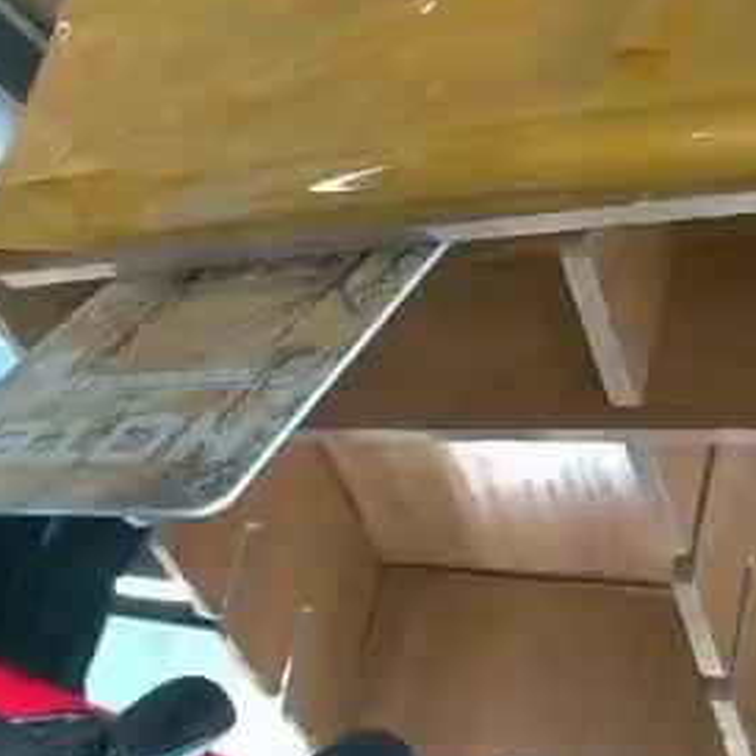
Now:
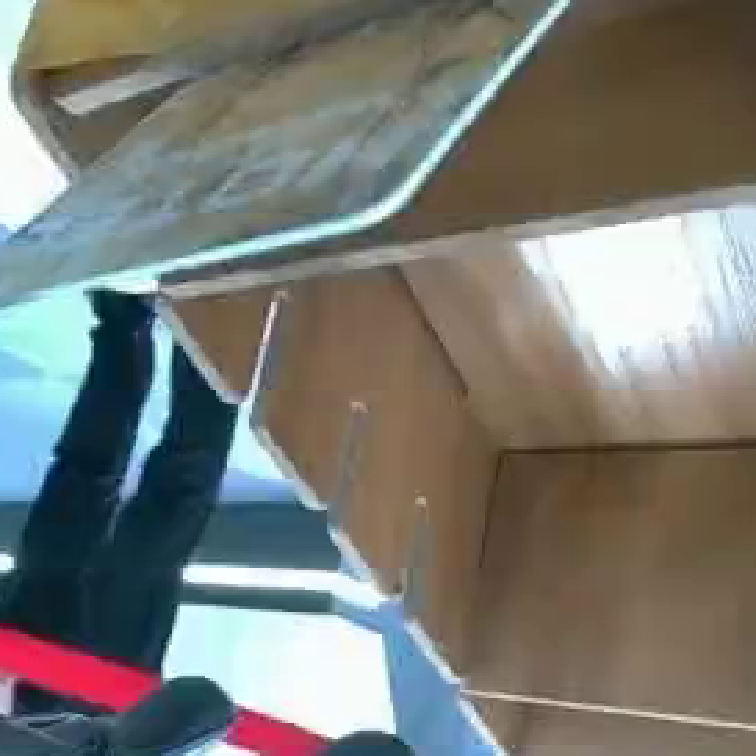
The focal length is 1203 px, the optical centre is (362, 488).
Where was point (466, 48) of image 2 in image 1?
[315, 337]
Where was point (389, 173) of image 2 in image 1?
[230, 468]
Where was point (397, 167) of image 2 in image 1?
[237, 465]
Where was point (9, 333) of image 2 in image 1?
out of view
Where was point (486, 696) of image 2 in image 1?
out of view
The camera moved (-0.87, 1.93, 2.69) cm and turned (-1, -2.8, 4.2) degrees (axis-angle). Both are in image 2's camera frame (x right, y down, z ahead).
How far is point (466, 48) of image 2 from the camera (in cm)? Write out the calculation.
Same point in image 1: (315, 337)
Lens distortion: small
Corrected for the turn = (315, 337) rotated by (1, 2.8, -4.2) degrees = (362, 317)
Shift in y = 317 - 48 = 269 px
Pixels from centre = 317 - 488 = -171 px
Depth = (focal length * move down - pixels from centre * move ahead) / shift = (1203 * 1.93 - (-171) * 2.69) / 269 = (2321.79 - (-459.99)) / 269 = 2781.78 / 269 = 10.3 cm
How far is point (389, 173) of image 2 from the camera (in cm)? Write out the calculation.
Same point in image 1: (230, 468)
Lens distortion: small
Corrected for the turn = (230, 468) rotated by (1, 2.8, -4.2) degrees = (287, 455)
Shift in y = 455 - 173 = 282 px
Pixels from centre = 455 - 488 = -33 px
Depth = (focal length * move down - pixels from centre * move ahead) / shift = (1203 * 1.93 - (-33) * 2.69) / 282 = (2321.79 - (-88.77)) / 282 = 2410.56 / 282 = 8.5 cm
